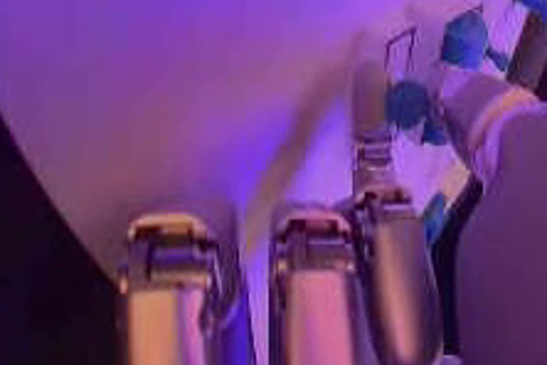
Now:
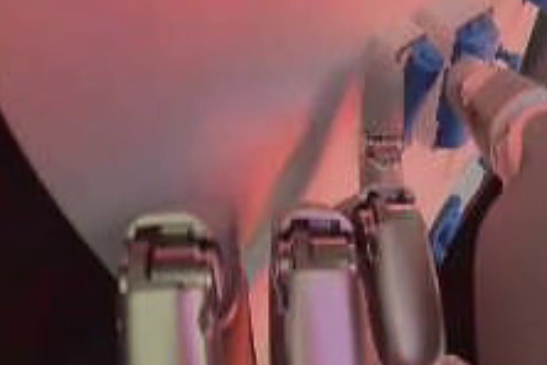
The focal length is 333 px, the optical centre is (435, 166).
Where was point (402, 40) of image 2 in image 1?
[392, 34]
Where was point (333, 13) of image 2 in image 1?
[324, 1]
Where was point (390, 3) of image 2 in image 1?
out of view
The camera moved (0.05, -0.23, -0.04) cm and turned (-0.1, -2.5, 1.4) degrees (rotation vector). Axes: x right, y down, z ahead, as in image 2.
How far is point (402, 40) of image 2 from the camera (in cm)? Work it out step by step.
Same point in image 1: (392, 34)
Lens distortion: too large to triangulate
Estimated depth ≈ 13.1 cm
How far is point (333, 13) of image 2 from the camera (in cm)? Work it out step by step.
Same point in image 1: (324, 1)
Lens distortion: too large to triangulate
Estimated depth ≈ 10.3 cm
